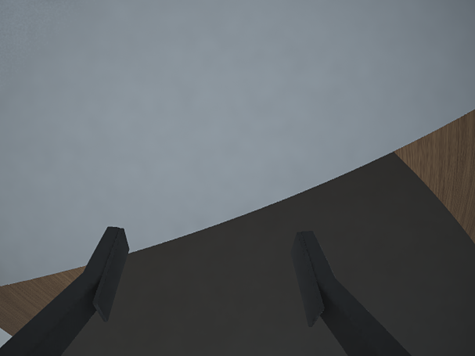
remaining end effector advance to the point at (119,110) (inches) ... 4.8
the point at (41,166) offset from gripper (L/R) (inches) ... left by 6.7
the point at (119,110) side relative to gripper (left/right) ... left
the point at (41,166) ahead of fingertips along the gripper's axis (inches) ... 4.9
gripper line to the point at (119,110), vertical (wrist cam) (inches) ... up by 0.5
